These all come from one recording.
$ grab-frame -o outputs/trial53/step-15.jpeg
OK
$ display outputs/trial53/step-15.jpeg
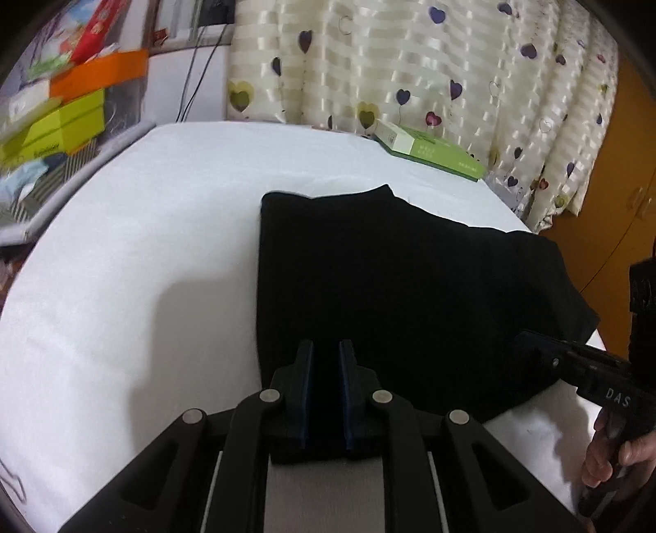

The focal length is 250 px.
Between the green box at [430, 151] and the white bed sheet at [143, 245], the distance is 48.9 centimeters.
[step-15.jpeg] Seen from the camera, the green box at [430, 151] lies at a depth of 41.4 centimeters.
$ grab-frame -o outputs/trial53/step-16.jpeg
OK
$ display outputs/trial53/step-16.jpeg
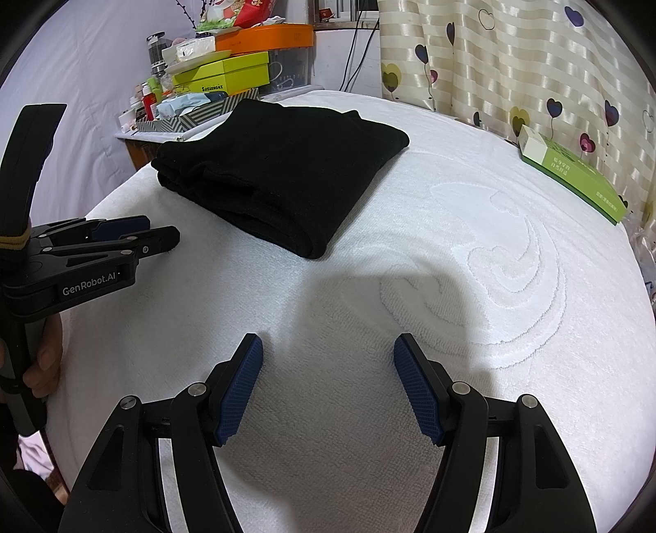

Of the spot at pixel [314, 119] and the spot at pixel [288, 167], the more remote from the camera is the spot at pixel [314, 119].
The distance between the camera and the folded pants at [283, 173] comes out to 14.3 centimeters.
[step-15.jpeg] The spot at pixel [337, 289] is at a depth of 15.3 centimeters.
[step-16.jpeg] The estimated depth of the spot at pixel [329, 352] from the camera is 11.8 centimeters.
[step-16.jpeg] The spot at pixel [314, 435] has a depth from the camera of 9.5 centimeters.
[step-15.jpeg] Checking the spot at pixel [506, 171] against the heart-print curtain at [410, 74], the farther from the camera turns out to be the spot at pixel [506, 171].
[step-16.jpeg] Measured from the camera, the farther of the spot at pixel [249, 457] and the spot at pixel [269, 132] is the spot at pixel [269, 132].
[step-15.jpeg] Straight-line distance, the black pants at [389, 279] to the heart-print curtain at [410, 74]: 58.1 centimeters.
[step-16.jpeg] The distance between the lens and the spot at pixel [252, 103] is 23.4 centimeters.
